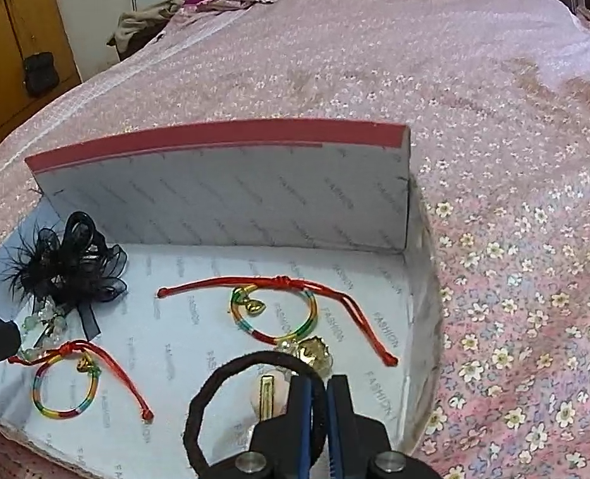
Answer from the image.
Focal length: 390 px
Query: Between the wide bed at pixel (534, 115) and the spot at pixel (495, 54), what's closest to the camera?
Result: wide bed at pixel (534, 115)
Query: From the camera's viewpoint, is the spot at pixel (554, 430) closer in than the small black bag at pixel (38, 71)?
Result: yep
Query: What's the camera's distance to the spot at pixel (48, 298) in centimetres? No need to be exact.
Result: 22
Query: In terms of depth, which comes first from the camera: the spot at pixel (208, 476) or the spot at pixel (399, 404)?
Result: spot at pixel (208, 476)
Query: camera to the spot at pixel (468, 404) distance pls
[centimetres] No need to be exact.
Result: 14
